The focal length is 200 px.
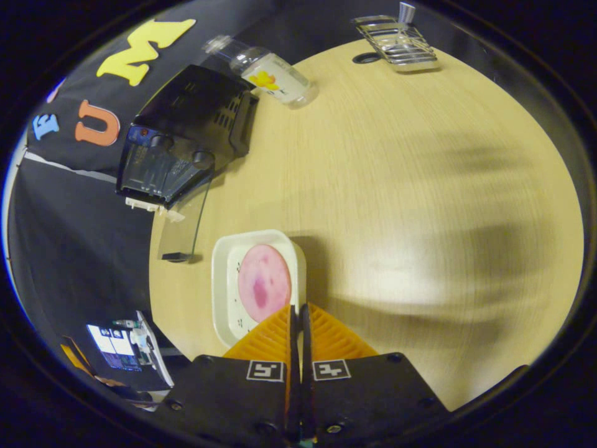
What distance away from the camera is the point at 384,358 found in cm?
6.1

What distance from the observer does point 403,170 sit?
159 mm

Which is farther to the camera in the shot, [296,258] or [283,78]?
[283,78]

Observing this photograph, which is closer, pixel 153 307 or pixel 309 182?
pixel 309 182

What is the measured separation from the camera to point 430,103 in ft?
0.471

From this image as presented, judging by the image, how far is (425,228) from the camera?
139 millimetres

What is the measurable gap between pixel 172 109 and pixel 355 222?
12.24 inches

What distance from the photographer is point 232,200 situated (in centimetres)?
32.2

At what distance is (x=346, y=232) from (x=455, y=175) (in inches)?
4.67

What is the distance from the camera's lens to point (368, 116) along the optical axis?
0.191 m

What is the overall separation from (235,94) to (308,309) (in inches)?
17.20

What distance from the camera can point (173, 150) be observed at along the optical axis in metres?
0.246

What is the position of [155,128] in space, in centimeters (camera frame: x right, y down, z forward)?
(-19.3, -14.9, 19.3)

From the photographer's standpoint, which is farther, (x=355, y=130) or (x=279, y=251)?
(x=355, y=130)

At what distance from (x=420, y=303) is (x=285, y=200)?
0.192 metres

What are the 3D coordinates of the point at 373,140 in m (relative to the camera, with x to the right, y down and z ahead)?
(0.078, -0.098, 0.183)

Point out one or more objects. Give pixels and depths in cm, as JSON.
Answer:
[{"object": "white plate", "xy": [227, 286], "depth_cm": 20.7}]

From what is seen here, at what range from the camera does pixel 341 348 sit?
0.268 ft
